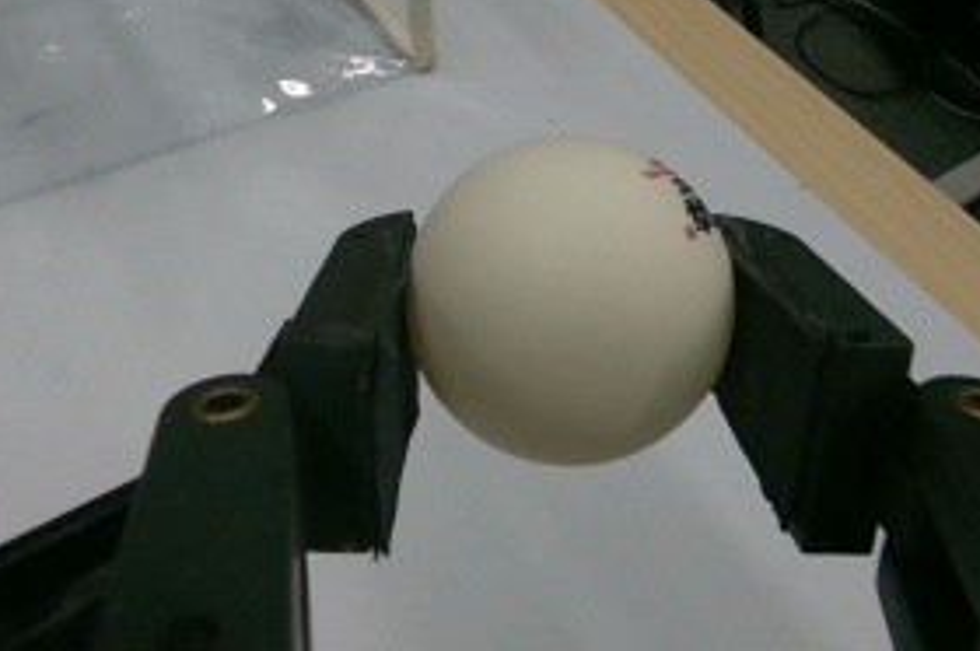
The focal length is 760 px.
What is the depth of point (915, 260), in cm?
35.9
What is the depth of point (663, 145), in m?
0.350
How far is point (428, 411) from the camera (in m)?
0.246
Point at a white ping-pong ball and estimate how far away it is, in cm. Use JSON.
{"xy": [568, 292], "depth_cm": 7.8}
